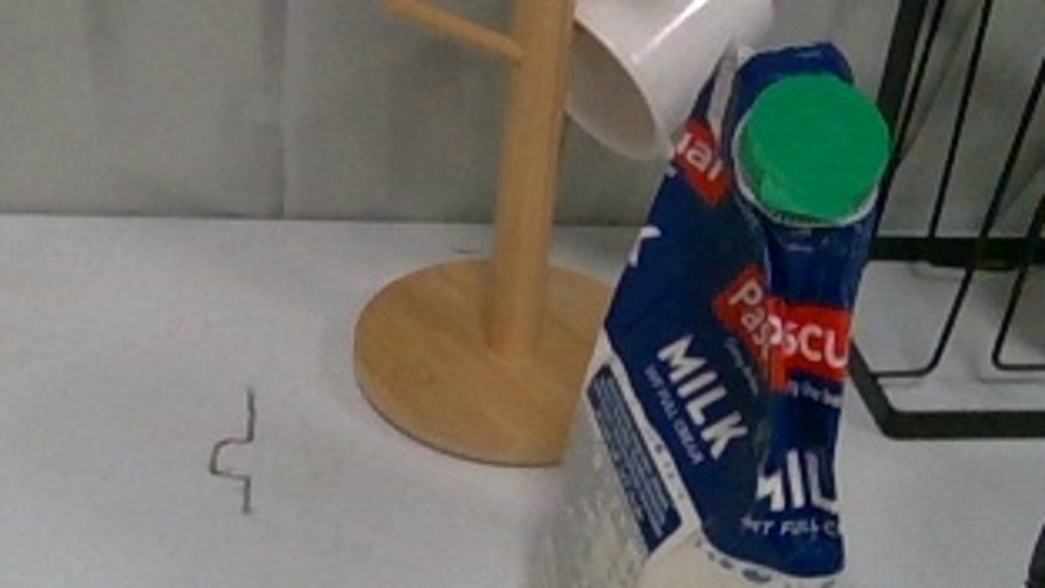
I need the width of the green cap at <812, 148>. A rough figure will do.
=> 3 centimetres.
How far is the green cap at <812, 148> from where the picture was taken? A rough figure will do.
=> 28 centimetres.
